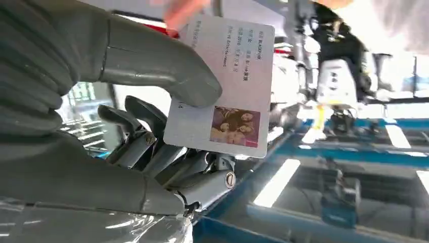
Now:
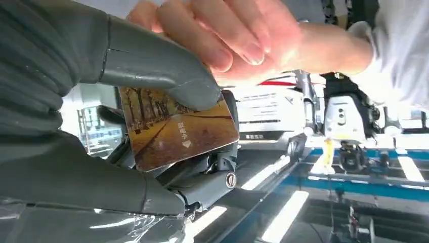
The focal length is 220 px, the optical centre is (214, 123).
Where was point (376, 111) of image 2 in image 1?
[367, 78]
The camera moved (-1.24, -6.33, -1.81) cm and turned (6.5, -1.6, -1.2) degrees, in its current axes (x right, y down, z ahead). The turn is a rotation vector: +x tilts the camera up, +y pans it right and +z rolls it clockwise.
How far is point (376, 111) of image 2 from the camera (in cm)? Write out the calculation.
Match in image 1: (367, 78)
Lens distortion: small
Without the rotation = (367, 78) rotated by (-6.5, 1.6, 1.2) degrees = (374, 106)
Disparity in y = 106 - 111 = -5 px, too small to triangulate
Depth ≈ 163.0 cm
